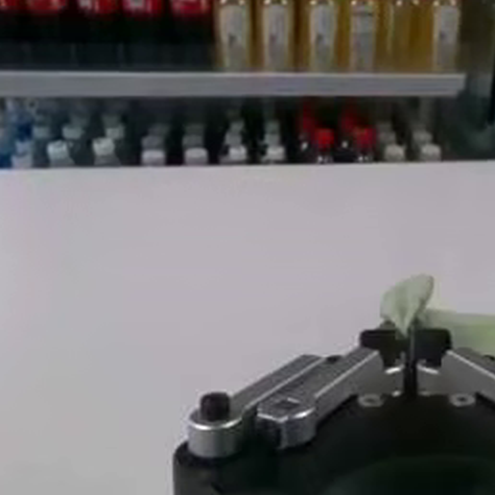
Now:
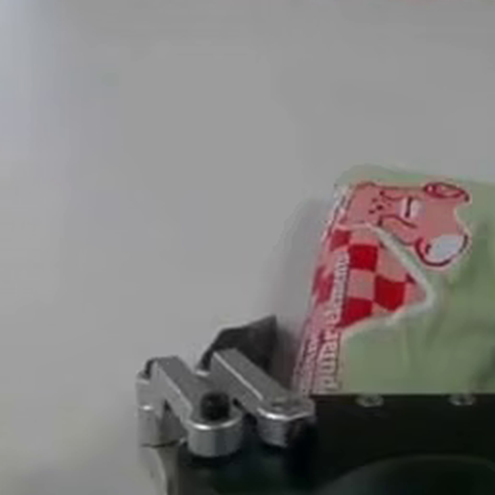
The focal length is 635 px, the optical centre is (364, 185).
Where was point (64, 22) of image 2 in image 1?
[18, 258]
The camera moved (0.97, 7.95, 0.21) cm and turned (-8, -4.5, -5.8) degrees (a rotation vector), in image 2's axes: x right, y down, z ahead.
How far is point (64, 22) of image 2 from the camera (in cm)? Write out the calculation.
Same point in image 1: (18, 258)
Lens distortion: small
With the camera's turn undone = (18, 258) rotated by (8, 4.5, 5.8) degrees = (80, 137)
Disparity in y = 137 - 22 = 115 px
Pixels from centre = 137 - 185 = -48 px
Depth = (focal length · move down - pixels from centre · move ahead) / disparity = (635 · 7.95 - (-48) · 0.21) / 115 = (5048.25 - (-10.08)) / 115 = 5058.33 / 115 = 44.0 cm
